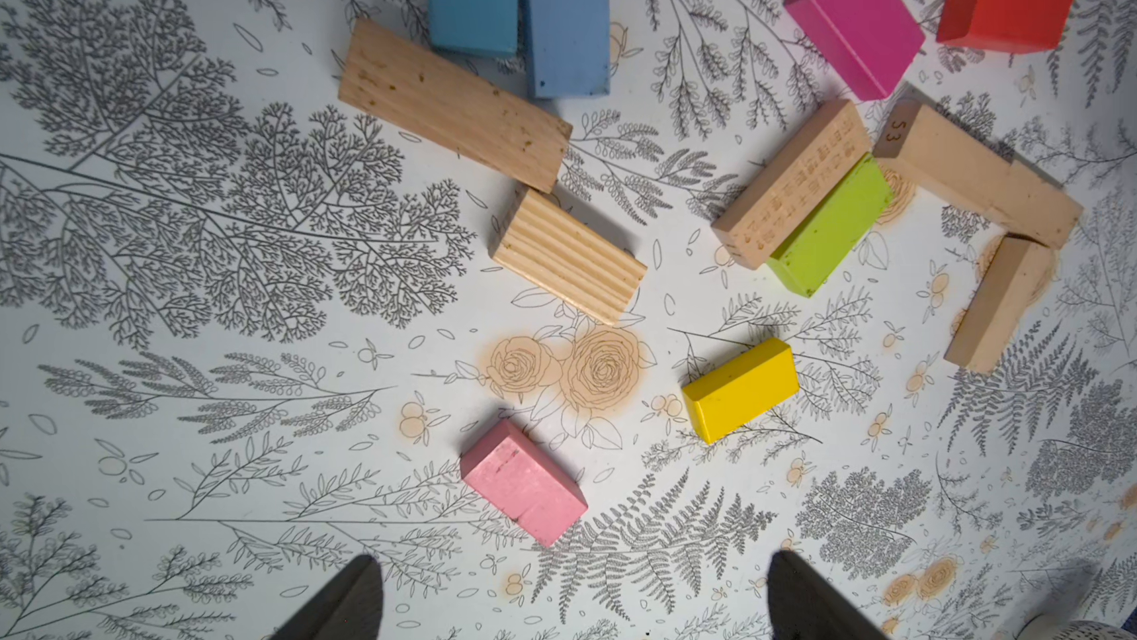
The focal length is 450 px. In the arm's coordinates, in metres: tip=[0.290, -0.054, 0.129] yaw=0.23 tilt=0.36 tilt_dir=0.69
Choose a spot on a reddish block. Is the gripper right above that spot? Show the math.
Reddish block: at (1009, 0)
Spot straight below the gripper: (487, 362)
Gap right in the image ~ 0.235 m
Gap up in the image ~ 0.143 m
Image right, in the arm's axes = (cos(yaw), sin(yaw)) = (cos(0.23), sin(0.23)) = (0.974, 0.228)
Image up, in the arm's axes = (-sin(yaw), cos(yaw)) = (-0.228, 0.974)
Move = gap right * image right + gap up * image up = 0.235 * (0.974, 0.228) + 0.143 * (-0.228, 0.974) = (0.196, 0.193) m
Target = tip + move = (0.290, -0.054) + (0.196, 0.193) = (0.486, 0.139) m
Distance to move = sqrt(0.196**2 + 0.193**2) = 0.275 m
Lined up (within 0.02 m)? 0.275 >= 0.02, so no
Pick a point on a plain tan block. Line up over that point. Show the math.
Plain tan block: at (401, 83)
Spot straight below the gripper: (487, 362)
Gap right in the image ~ -0.025 m
Gap up in the image ~ 0.101 m
Image right, in the arm's axes = (cos(yaw), sin(yaw)) = (cos(0.23), sin(0.23)) = (0.974, 0.228)
Image up, in the arm's axes = (-sin(yaw), cos(yaw)) = (-0.228, 0.974)
Move = gap right * image right + gap up * image up = -0.025 * (0.974, 0.228) + 0.101 * (-0.228, 0.974) = (-0.047, 0.093) m
Target = tip + move = (0.290, -0.054) + (-0.047, 0.093) = (0.243, 0.039) m
Distance to move = sqrt((-0.047)**2 + 0.093**2) = 0.104 m
Already lined up (within 0.02 m)? 0.104 >= 0.02, so no
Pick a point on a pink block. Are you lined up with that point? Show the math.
Pink block: at (846, 6)
Spot straight below the gripper: (487, 362)
Gap right in the image ~ 0.146 m
Gap up in the image ~ 0.134 m
Image right, in the arm's axes = (cos(yaw), sin(yaw)) = (cos(0.23), sin(0.23)) = (0.974, 0.228)
Image up, in the arm's axes = (-sin(yaw), cos(yaw)) = (-0.228, 0.974)
Move = gap right * image right + gap up * image up = 0.146 * (0.974, 0.228) + 0.134 * (-0.228, 0.974) = (0.112, 0.164) m
Target = tip + move = (0.290, -0.054) + (0.112, 0.164) = (0.402, 0.110) m
Distance to move = sqrt(0.112**2 + 0.164**2) = 0.199 m
Lined up (within 0.02 m)? 0.199 >= 0.02, so no
